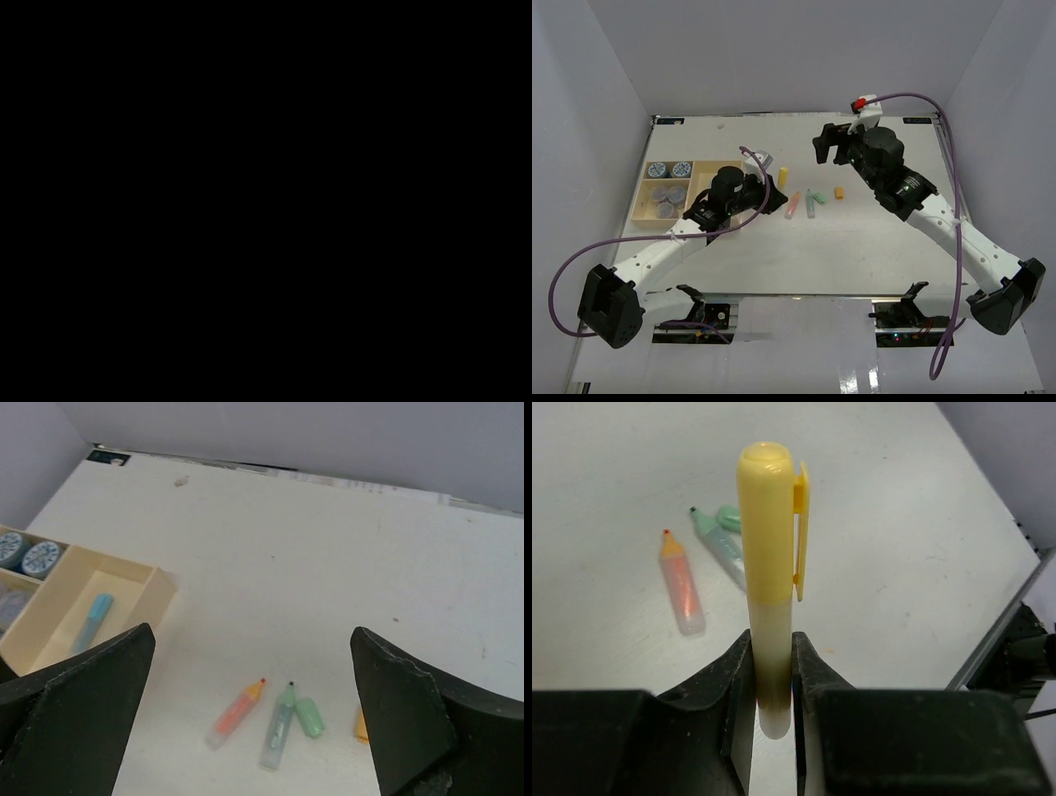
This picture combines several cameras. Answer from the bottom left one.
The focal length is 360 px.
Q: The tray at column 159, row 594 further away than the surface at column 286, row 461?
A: No.
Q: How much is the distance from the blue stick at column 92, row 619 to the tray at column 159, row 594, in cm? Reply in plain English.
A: The 3D distance between the blue stick at column 92, row 619 and the tray at column 159, row 594 comes to 11.8 centimetres.
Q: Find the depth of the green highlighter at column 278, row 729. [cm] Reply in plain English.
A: In this image, the depth of the green highlighter at column 278, row 729 is roughly 43.9 centimetres.
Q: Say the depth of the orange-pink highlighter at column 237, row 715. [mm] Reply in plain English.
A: Relative to the camera, the orange-pink highlighter at column 237, row 715 sits at a depth of 455 millimetres.
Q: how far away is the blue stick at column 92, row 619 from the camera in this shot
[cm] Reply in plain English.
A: Looking through the camera, the blue stick at column 92, row 619 is about 55.9 centimetres away.
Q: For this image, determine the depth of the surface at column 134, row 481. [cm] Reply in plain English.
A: Measured from the camera, the surface at column 134, row 481 is 72.5 centimetres away.
